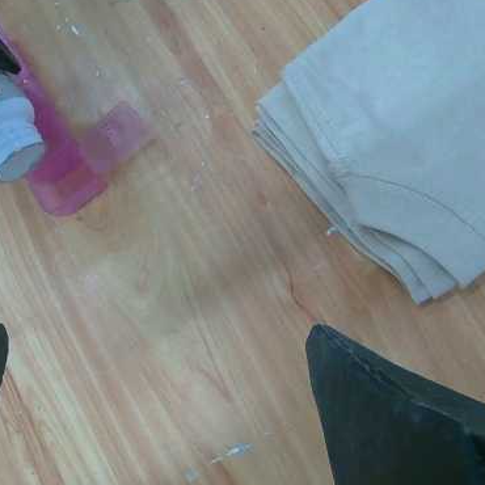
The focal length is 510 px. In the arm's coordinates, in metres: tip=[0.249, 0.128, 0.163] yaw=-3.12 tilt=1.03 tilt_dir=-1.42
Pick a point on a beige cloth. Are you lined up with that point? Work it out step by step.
Beige cloth: pixel (435, 123)
Spot straight below the gripper: (222, 343)
Offset right in the image ≈ 0.114 m
Offset up in the image ≈ 0.109 m
Image right, in the arm's axes = (cos(yaw), sin(yaw)) = (cos(-3.12), sin(-3.12)) = (-1.000, -0.022)
Image up, in the arm's axes = (-sin(yaw), cos(yaw)) = (0.022, -1.000)
Move = offset right * image right + offset up * image up = 0.114 * (-1.000, -0.022) + 0.109 * (0.022, -1.000) = (-0.112, -0.112) m
Target = tip + move = (0.249, 0.128) + (-0.112, -0.112) = (0.137, 0.016) m
Length of the move = sqrt((-0.112)^2 + (-0.112)^2) = 0.158 m
Lined up (within 0.02 m)? 0.158 >= 0.02, so no
